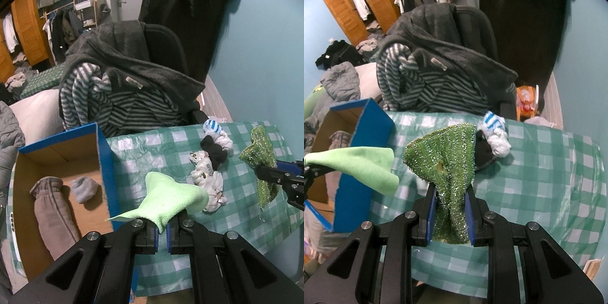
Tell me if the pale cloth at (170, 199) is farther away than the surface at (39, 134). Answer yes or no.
No.
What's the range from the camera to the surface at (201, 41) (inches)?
That's 27.6 inches.
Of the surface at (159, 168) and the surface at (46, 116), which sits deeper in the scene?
The surface at (46, 116) lies farther out.
